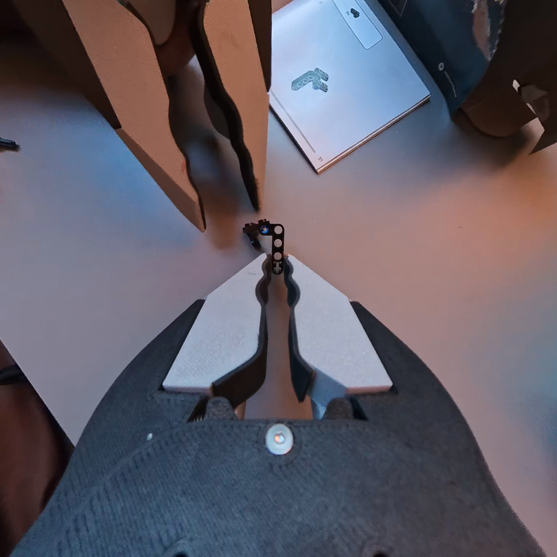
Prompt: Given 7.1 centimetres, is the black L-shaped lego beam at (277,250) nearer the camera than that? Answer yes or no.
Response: No

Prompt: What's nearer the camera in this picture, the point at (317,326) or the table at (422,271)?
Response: point at (317,326)

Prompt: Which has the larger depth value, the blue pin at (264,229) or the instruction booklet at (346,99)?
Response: instruction booklet

